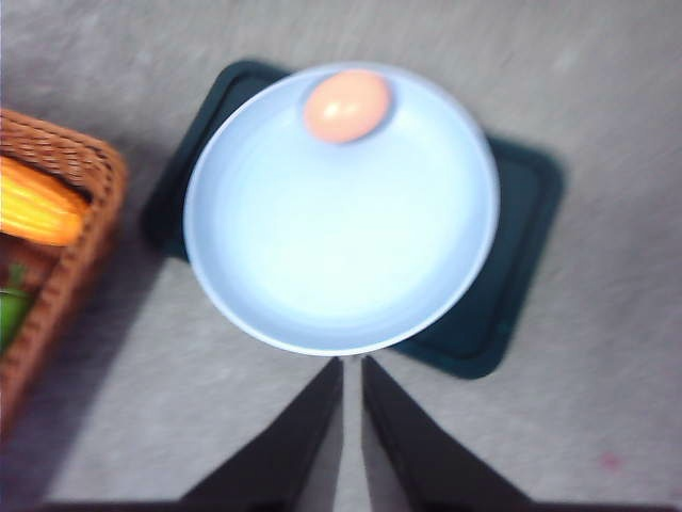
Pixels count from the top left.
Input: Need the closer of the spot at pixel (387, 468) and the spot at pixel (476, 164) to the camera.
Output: the spot at pixel (387, 468)
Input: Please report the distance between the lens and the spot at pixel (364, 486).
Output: 29 centimetres
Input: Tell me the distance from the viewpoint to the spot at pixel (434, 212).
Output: 32 centimetres
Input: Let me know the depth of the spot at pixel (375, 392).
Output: 10 centimetres
